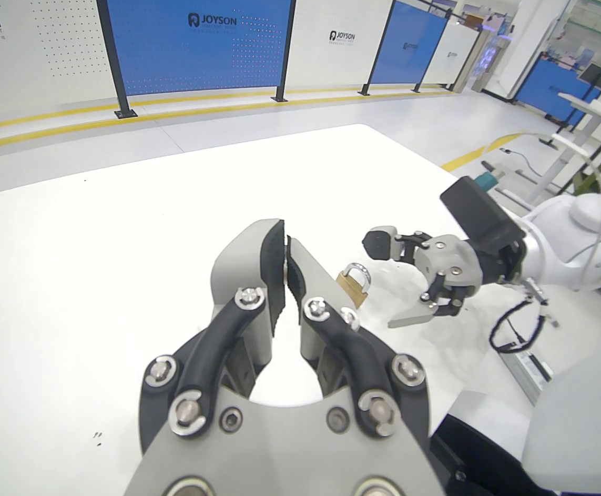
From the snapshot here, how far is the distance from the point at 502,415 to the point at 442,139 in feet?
9.168

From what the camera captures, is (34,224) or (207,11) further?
(207,11)

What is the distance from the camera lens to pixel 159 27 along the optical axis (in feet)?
4.995

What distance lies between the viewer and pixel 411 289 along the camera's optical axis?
37.5 centimetres

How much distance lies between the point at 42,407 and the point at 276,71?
2783 millimetres

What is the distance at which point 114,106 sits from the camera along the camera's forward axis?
65.24 inches

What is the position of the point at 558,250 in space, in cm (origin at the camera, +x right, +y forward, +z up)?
(27.8, 26.1, -0.2)

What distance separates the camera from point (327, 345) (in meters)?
0.076

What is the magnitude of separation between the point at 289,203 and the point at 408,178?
33.5 centimetres

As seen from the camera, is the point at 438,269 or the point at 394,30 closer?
the point at 438,269

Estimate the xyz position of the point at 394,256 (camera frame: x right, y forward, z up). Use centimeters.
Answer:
(12.7, 34.5, -1.2)

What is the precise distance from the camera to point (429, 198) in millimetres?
566

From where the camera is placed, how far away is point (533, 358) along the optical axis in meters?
0.965

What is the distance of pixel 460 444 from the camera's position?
524 mm

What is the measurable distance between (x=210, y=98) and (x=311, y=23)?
119.0cm

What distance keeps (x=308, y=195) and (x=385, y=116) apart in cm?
276.8

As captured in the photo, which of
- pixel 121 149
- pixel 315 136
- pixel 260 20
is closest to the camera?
pixel 315 136

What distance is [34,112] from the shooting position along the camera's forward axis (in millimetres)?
1369

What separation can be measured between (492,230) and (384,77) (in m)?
4.028

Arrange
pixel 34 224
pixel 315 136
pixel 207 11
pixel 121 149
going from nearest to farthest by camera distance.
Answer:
pixel 34 224 → pixel 315 136 → pixel 121 149 → pixel 207 11

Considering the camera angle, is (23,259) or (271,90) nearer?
(23,259)

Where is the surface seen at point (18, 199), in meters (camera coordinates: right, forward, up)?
(-0.418, 0.330, 0.071)

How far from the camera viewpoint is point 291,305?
1.025ft
